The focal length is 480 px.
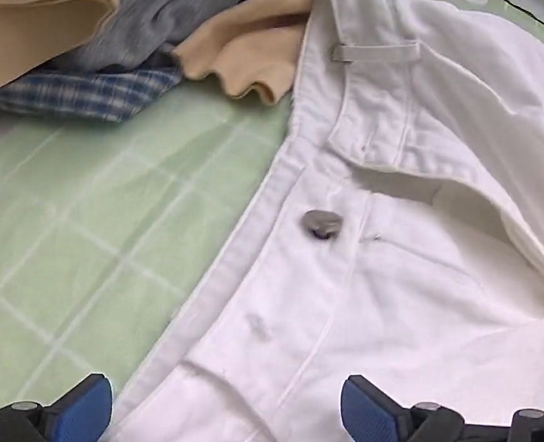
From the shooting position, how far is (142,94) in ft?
0.769

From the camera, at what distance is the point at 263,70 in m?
0.255

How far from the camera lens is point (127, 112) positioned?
228 millimetres

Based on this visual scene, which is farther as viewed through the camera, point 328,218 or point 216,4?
point 216,4

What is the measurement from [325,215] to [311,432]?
9.4 centimetres

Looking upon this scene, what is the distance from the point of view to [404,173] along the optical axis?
22.2 centimetres

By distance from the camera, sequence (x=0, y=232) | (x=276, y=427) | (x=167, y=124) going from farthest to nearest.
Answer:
(x=167, y=124) > (x=0, y=232) > (x=276, y=427)

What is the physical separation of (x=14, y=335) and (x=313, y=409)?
0.391 ft

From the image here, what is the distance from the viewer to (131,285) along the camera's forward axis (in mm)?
188

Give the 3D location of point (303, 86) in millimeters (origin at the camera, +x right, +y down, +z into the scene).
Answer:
(17, -74, 259)

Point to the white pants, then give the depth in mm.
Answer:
[448,215], 226 mm

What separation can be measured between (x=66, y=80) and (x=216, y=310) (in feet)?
0.457

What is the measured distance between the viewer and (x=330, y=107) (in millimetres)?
254

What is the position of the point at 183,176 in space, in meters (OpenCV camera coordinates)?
(-0.040, -0.021, 0.222)

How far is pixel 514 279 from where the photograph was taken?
0.213 m

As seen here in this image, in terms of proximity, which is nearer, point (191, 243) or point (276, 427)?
point (276, 427)

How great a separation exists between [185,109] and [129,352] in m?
0.130

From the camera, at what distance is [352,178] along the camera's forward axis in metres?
0.231
